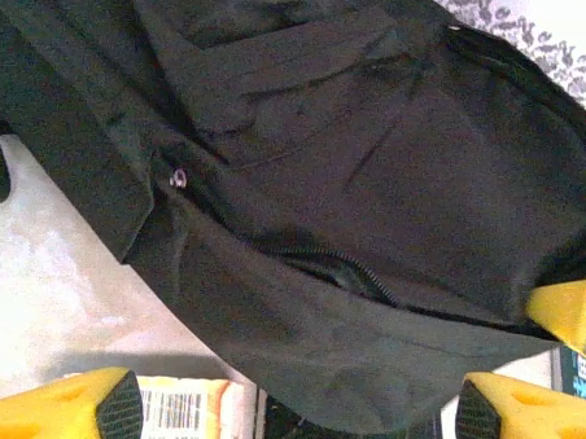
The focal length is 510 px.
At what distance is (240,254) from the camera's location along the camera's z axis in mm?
208

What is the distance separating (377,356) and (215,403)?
0.125 m

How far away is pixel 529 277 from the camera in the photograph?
263 millimetres

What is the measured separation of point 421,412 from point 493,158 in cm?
15.5

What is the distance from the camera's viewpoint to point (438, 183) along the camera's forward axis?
0.296m

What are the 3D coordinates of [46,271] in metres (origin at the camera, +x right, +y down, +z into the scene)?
(-0.157, 0.033, 0.323)

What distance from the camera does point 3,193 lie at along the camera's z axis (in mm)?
326

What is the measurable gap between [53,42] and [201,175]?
104mm

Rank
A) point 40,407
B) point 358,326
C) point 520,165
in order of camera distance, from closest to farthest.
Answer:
point 40,407
point 358,326
point 520,165

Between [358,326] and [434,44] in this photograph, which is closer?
[358,326]

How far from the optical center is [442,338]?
22.5 centimetres

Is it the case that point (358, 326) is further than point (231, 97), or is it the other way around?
point (231, 97)

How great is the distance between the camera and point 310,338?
219mm

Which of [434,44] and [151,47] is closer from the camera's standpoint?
[151,47]

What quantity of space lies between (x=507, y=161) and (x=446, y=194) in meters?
0.052

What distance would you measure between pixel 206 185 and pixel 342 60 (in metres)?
0.142

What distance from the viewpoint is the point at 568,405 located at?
77 mm

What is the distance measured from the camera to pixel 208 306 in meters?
0.239

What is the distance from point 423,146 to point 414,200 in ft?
0.131

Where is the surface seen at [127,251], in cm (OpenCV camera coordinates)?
(-8.3, 1.6, 25.6)

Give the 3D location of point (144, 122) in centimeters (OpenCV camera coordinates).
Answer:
(-6.8, -4.5, 23.4)

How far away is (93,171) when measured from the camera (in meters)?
0.255

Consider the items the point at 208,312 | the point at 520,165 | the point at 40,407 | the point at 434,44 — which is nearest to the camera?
the point at 40,407
